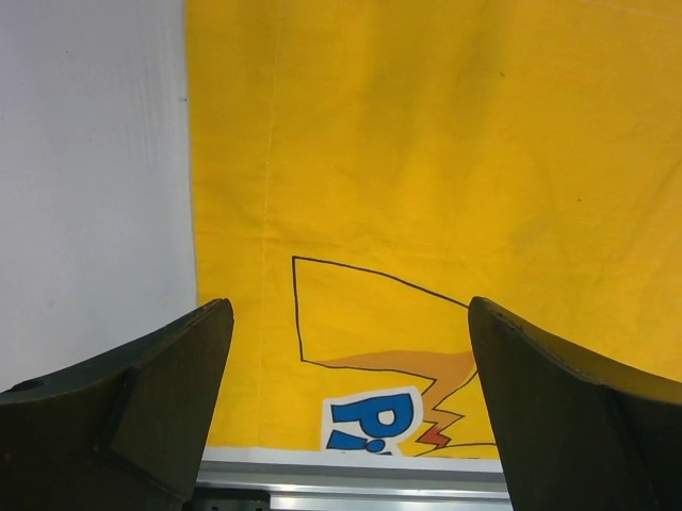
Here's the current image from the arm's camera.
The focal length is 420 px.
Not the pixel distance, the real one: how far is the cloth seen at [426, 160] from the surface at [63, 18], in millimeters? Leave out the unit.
191

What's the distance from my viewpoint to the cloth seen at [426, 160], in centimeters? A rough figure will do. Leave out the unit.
23

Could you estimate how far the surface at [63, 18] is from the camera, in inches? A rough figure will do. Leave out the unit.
8

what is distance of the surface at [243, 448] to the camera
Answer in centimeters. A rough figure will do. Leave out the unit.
35

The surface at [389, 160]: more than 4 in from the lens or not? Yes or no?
Yes.

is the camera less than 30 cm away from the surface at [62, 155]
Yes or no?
Yes.

